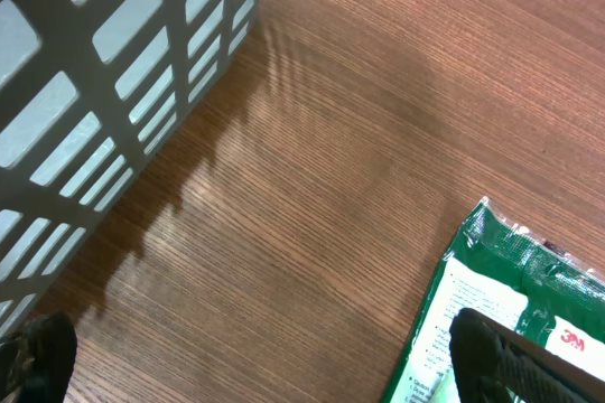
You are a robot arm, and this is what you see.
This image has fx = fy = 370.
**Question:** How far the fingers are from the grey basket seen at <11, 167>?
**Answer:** 7.4 cm

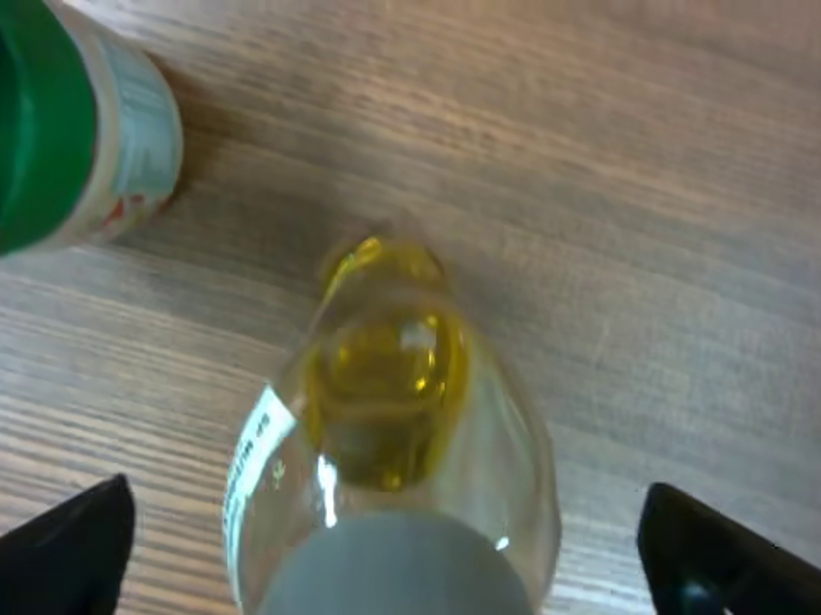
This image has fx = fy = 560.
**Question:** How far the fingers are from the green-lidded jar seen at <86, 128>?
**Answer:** 10.1 cm

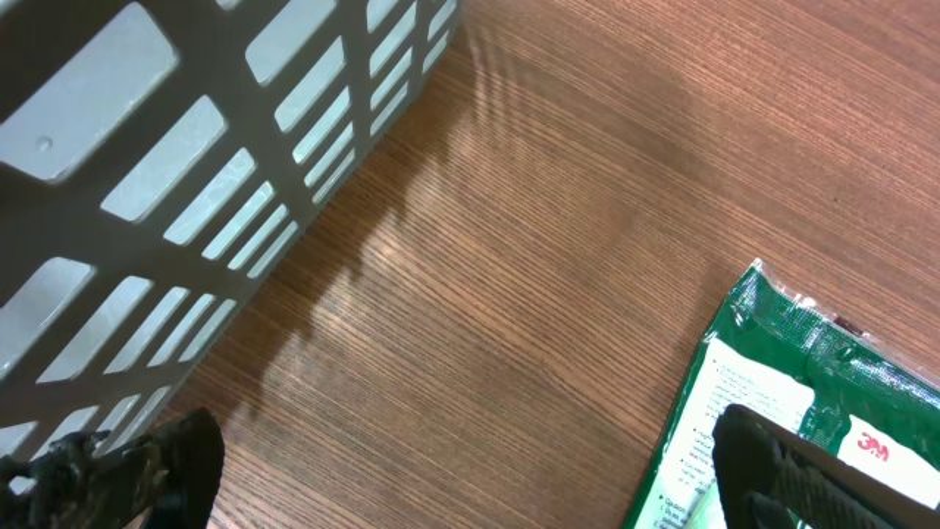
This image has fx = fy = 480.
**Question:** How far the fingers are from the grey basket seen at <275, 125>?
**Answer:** 8.8 cm

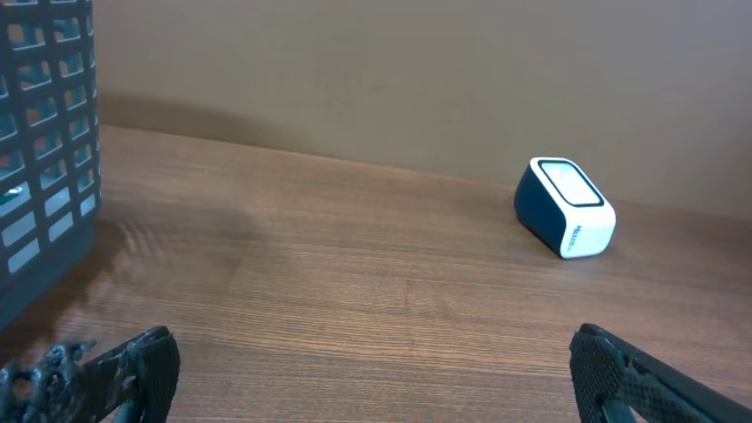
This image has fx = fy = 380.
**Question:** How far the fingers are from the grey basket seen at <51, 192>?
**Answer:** 28.4 cm

